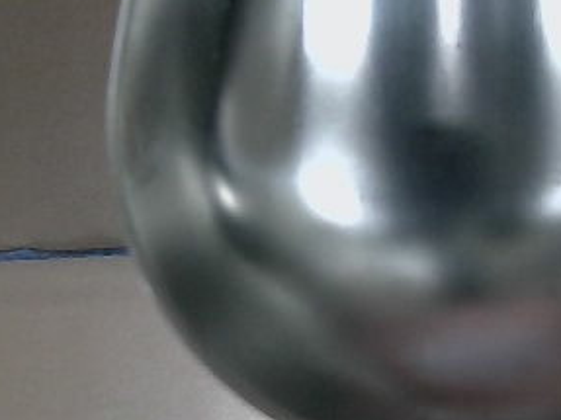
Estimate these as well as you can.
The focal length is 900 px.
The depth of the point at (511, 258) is 8.9 cm.
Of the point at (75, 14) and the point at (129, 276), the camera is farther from the point at (129, 276).
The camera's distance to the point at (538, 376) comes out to 9.3 cm.
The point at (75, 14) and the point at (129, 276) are 16.3 cm apart.
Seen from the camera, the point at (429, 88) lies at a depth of 8.7 cm.
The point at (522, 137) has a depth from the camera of 8.8 cm.
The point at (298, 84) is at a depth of 9.2 cm.
